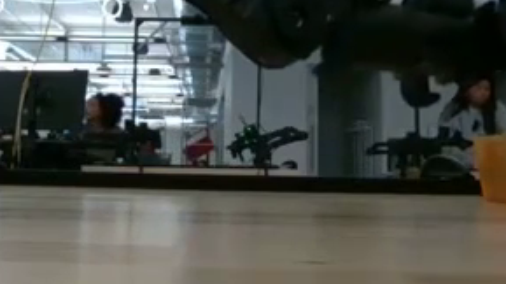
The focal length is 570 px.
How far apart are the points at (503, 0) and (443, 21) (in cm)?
4.4
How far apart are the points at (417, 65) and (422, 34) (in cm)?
2.5
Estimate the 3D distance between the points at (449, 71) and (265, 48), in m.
0.160
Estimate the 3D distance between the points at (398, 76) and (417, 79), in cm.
6.4
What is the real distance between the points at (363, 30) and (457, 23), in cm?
8.3
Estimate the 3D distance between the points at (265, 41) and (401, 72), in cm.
13.1
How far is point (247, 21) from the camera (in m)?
0.421
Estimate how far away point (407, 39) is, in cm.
44.8
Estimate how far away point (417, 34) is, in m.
0.450
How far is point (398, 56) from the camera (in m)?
0.454
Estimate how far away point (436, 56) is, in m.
0.458
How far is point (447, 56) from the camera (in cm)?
45.9
